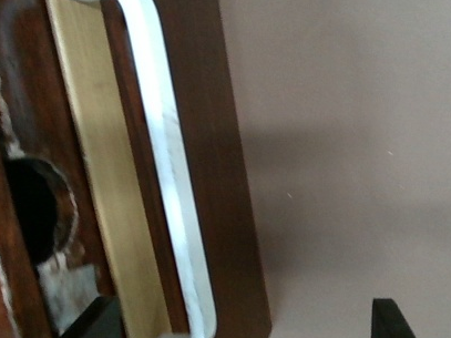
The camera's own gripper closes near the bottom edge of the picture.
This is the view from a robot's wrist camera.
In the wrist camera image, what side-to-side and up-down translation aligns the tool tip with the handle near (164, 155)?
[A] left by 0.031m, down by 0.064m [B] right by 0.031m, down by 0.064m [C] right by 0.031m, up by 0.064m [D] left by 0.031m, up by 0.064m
[D] left by 0.031m, up by 0.064m
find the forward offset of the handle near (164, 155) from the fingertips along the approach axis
0.006m
